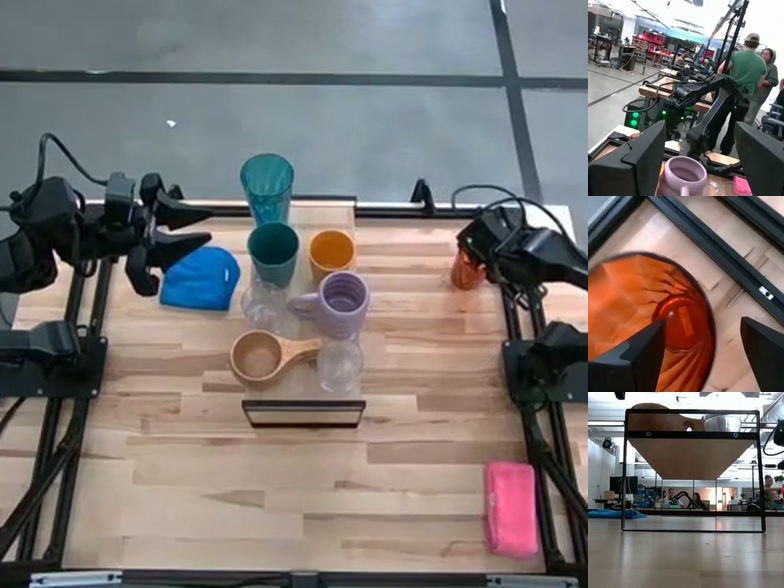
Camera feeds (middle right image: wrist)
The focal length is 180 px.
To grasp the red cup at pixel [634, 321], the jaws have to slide left.
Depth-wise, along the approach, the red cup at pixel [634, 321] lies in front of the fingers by 9.2 cm.
